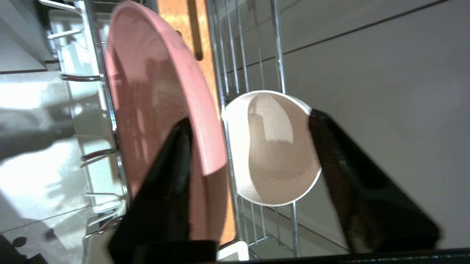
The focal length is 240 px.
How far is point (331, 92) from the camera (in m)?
0.33
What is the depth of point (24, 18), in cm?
32.7
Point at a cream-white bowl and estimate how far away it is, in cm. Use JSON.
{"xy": [274, 158], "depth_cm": 24.6}
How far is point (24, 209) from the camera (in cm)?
61.1
